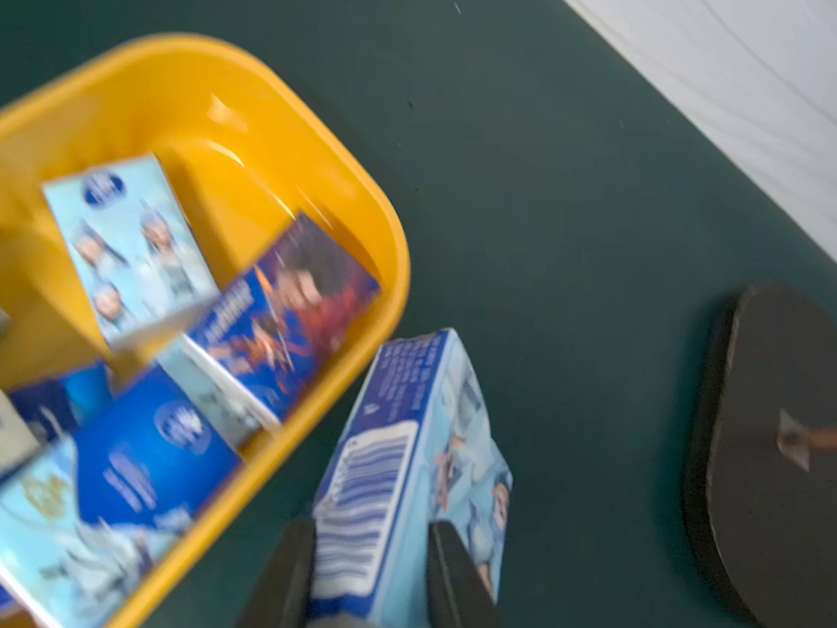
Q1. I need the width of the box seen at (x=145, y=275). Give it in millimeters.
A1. 54 millimeters

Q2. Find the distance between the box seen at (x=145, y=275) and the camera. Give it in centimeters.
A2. 24.0 centimeters

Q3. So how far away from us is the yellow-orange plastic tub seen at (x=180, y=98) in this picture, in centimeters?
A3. 26.7 centimeters

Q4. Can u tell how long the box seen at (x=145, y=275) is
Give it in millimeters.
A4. 80 millimeters

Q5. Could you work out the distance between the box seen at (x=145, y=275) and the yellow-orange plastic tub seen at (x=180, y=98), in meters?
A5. 0.092 meters

